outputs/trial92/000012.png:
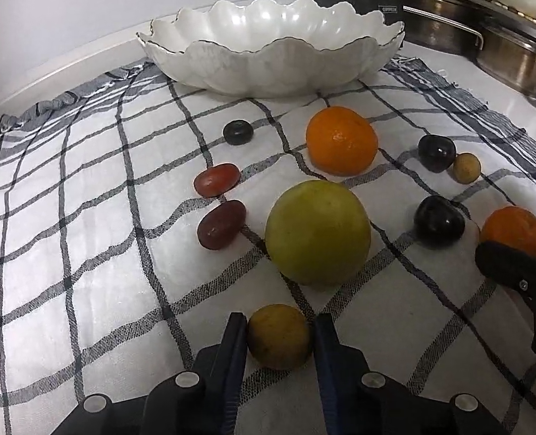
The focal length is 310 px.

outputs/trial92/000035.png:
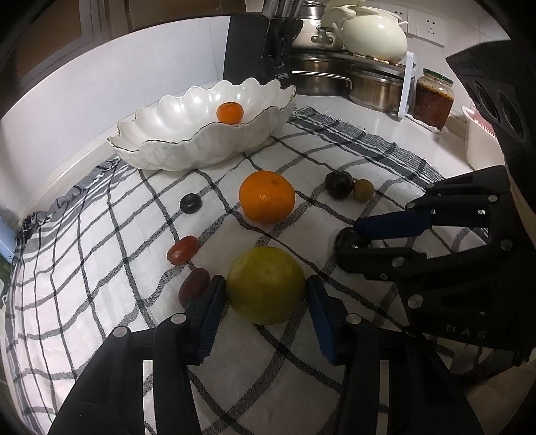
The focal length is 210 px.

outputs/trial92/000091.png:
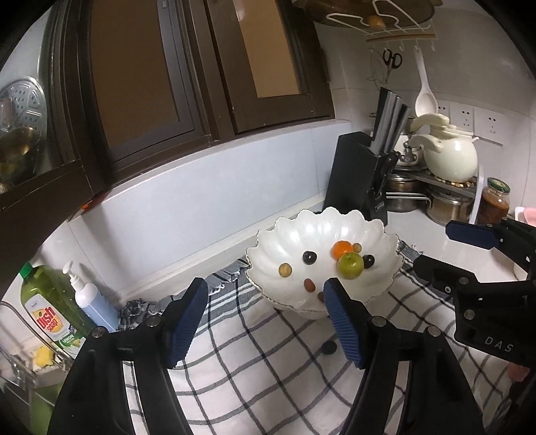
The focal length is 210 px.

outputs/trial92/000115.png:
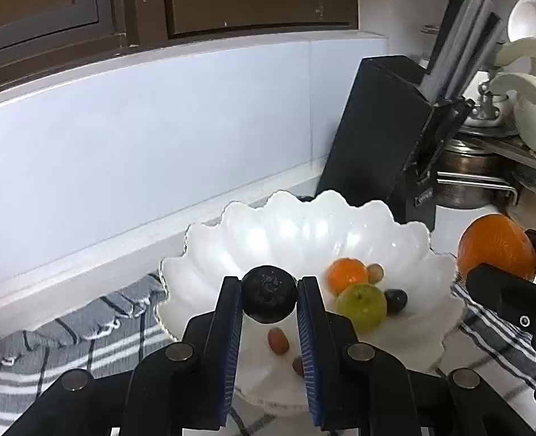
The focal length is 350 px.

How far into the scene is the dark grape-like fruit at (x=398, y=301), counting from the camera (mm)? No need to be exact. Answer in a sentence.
The estimated depth of the dark grape-like fruit at (x=398, y=301) from the camera is 322 mm.
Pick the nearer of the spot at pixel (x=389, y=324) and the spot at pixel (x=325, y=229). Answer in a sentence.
Of the spot at pixel (x=389, y=324) and the spot at pixel (x=325, y=229), the lower depth value goes to the spot at pixel (x=389, y=324).
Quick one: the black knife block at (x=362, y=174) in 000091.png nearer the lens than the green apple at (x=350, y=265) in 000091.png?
no
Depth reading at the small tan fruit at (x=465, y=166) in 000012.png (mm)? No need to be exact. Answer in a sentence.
The small tan fruit at (x=465, y=166) in 000012.png has a depth from the camera of 184 mm.
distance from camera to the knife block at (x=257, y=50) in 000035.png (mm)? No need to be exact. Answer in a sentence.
Along the camera's viewing axis, the knife block at (x=257, y=50) in 000035.png is 276 mm out.
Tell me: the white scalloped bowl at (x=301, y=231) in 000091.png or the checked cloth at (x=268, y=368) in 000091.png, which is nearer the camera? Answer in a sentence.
Comparing the white scalloped bowl at (x=301, y=231) in 000091.png with the checked cloth at (x=268, y=368) in 000091.png, the nearer to the camera is the checked cloth.
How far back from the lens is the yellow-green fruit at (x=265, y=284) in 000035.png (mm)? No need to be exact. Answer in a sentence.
Along the camera's viewing axis, the yellow-green fruit at (x=265, y=284) in 000035.png is 100 mm out.
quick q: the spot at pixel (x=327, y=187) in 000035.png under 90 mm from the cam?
no
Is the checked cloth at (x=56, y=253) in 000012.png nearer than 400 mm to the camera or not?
yes
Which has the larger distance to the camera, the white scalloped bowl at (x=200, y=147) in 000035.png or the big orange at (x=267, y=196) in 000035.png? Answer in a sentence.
Comparing the big orange at (x=267, y=196) in 000035.png and the white scalloped bowl at (x=200, y=147) in 000035.png, the more distant object is the white scalloped bowl.
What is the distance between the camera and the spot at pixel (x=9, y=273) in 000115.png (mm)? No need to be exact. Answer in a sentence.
The z-distance from the camera to the spot at pixel (x=9, y=273) in 000115.png is 315 mm.
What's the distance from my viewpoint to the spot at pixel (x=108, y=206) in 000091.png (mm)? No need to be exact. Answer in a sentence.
The spot at pixel (x=108, y=206) in 000091.png lies at roughly 301 mm from the camera.
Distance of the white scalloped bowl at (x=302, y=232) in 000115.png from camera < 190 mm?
no
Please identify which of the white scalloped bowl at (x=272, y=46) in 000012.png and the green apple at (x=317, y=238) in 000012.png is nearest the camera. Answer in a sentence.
Between the green apple at (x=317, y=238) in 000012.png and the white scalloped bowl at (x=272, y=46) in 000012.png, the nearer to the camera turns out to be the green apple.
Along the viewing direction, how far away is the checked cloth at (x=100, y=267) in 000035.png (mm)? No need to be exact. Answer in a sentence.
Relative to the camera, the checked cloth at (x=100, y=267) in 000035.png sits at a depth of 159 mm.
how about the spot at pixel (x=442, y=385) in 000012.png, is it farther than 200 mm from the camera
no
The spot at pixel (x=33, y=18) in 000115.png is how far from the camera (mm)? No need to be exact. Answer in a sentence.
From the lens, the spot at pixel (x=33, y=18) in 000115.png is about 322 mm away.
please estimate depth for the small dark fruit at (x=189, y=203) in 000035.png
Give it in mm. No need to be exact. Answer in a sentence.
The small dark fruit at (x=189, y=203) in 000035.png has a depth from the camera of 189 mm.
